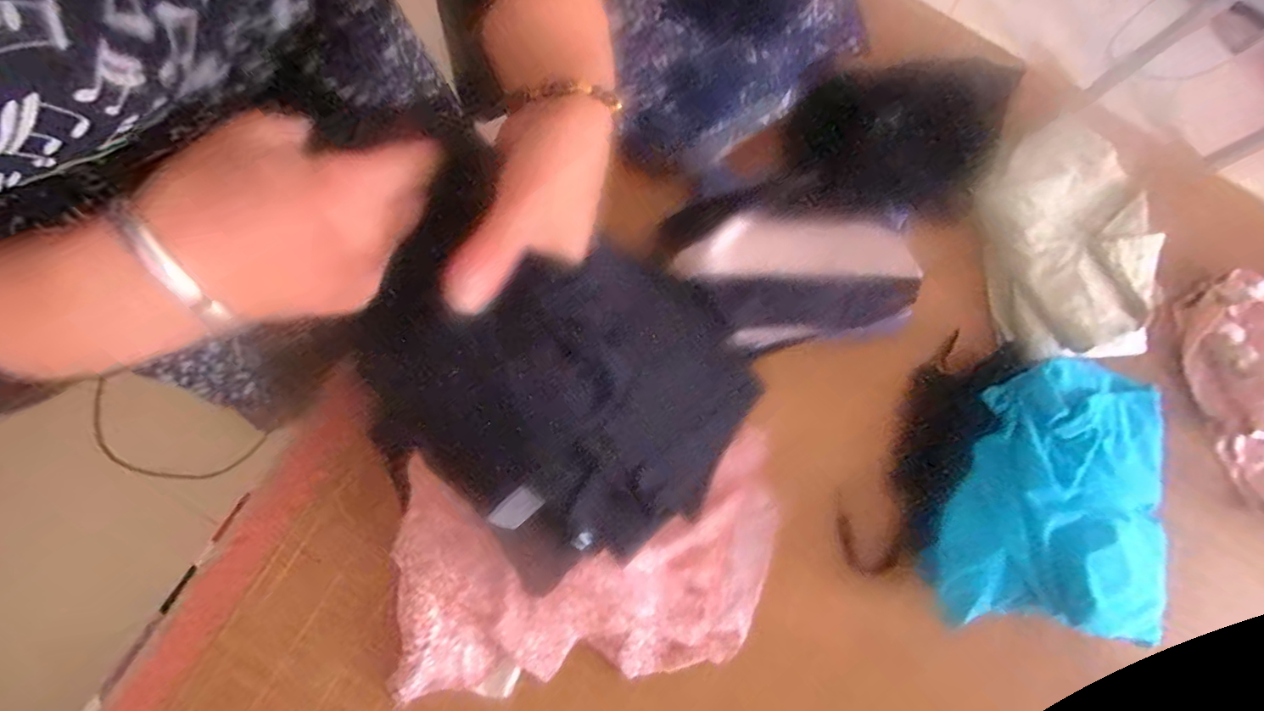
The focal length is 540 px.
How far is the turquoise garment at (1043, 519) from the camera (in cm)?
57.9
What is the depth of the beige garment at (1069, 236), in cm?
65.3
